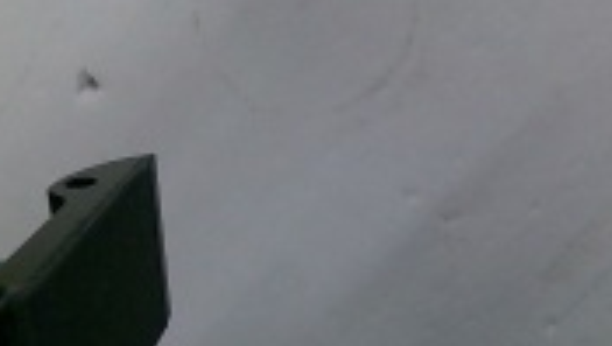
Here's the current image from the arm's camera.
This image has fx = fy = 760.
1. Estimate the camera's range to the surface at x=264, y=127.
It's about 16.9 cm away.
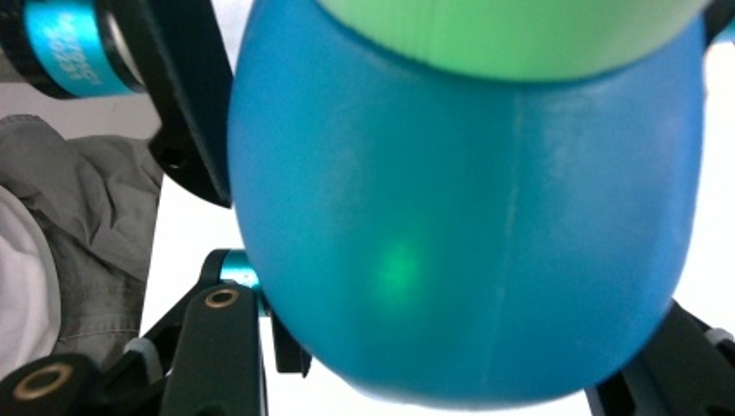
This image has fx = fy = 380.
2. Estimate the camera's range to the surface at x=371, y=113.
It's about 4.7 cm away.
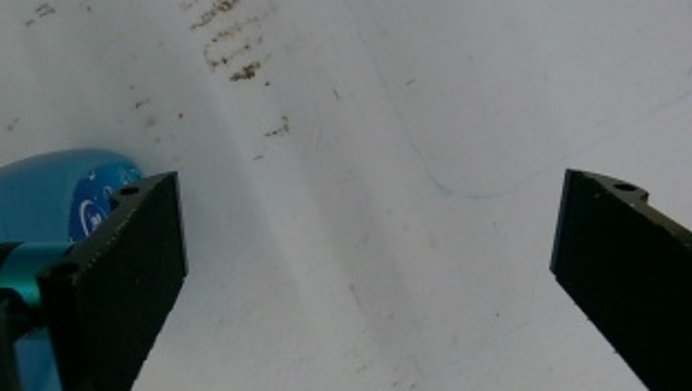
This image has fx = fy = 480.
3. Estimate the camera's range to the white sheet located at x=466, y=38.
It's about 25.1 cm away.
